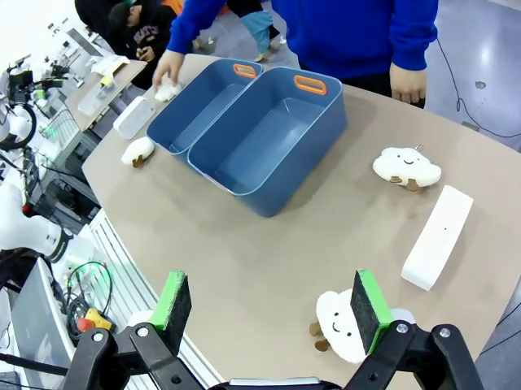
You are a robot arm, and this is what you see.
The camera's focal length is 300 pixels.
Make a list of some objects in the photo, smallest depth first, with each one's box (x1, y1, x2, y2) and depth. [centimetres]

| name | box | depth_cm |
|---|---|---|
| white rectangular box | [401, 185, 473, 291] | 31.4 |
| white cloud plush toy | [310, 289, 366, 363] | 35.3 |
| white cloud plush toy | [373, 147, 441, 191] | 40.6 |
| blue plastic storage bin | [188, 67, 347, 217] | 60.7 |
| red emergency stop button | [77, 318, 95, 332] | 64.1 |
| blue plastic storage bin | [147, 59, 263, 162] | 73.0 |
| white cloud plush toy | [121, 136, 155, 168] | 74.2 |
| white plastic container | [113, 96, 155, 140] | 84.2 |
| white plastic container | [77, 80, 116, 116] | 163.3 |

